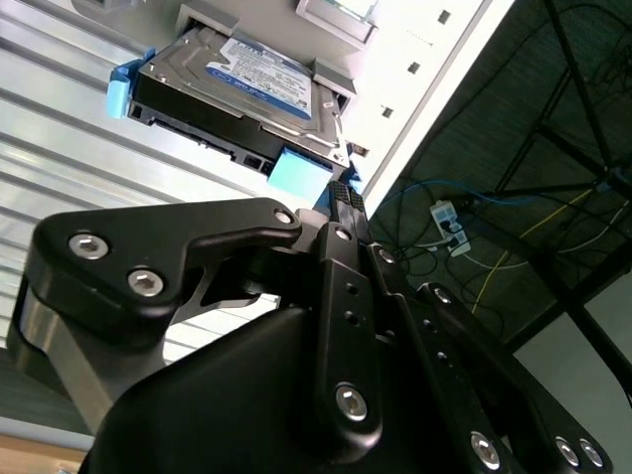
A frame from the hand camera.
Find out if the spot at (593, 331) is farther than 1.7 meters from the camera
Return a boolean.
false
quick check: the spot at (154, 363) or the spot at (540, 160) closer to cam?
The spot at (154, 363) and the spot at (540, 160) differ in depth, and the closer of them is the spot at (154, 363).
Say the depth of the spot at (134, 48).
The depth of the spot at (134, 48) is 0.300 meters.
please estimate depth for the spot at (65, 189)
From the viewpoint of this photo, the spot at (65, 189) is 0.367 meters away.
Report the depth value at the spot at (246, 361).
The spot at (246, 361) sits 0.071 meters from the camera.
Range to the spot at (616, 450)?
The spot at (616, 450) is at a depth of 1.280 meters.
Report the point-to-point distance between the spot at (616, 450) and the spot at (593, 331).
Taking depth into account, the spot at (616, 450) and the spot at (593, 331) are 0.566 meters apart.
